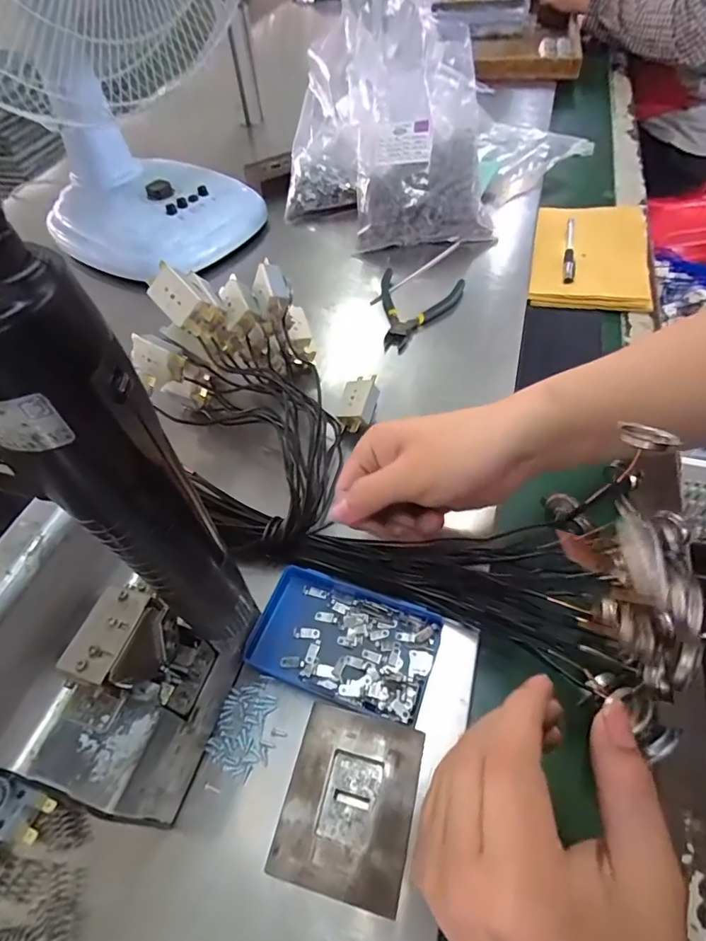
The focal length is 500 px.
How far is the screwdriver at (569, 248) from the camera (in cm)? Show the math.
Edge pixels: (569, 218), (569, 284)
True size across the view ~ 8.0 cm
Size in pixels = 284 - 218 = 66 px
Distance from the camera = focal length * true size / size in pixels = 500 * 8.0 / 66 = 60.6 cm
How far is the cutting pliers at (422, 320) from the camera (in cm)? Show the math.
Edge pixels: (379, 296), (462, 295)
True size across the view ~ 8.7 cm
Size in pixels = sqrt((462 - 379)**2 + (296 - 295)**2) = 83 px
Distance from the camera = focal length * true size / size in pixels = 500 * 8.7 / 83 = 52.4 cm
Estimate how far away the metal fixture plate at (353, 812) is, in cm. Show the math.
Edge pixels: (379, 718), (328, 897)
True size across the view ~ 9.9 cm
Size in pixels = sqrt((379 - 328)**2 + (897 - 718)**2) = 186 px
Distance from the camera = focal length * true size / size in pixels = 500 * 9.9 / 186 = 26.6 cm
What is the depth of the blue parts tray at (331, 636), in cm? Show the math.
Edge pixels: (260, 615), (430, 673)
True size across the view ~ 11.7 cm
Size in pixels = sqrt((430 - 260)**2 + (673 - 615)**2) = 180 px
Distance from the camera = focal length * true size / size in pixels = 500 * 11.7 / 180 = 32.5 cm
